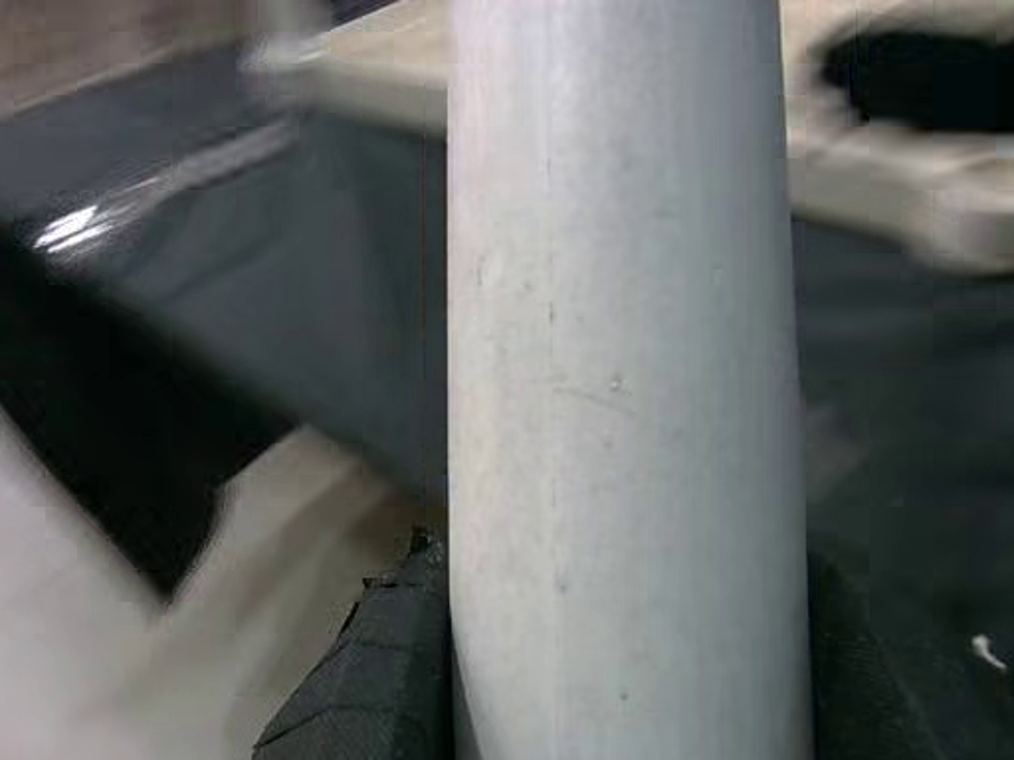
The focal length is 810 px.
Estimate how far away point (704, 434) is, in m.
0.074
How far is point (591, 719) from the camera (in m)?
0.071
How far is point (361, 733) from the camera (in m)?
0.065
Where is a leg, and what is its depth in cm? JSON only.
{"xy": [610, 497], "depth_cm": 7.3}
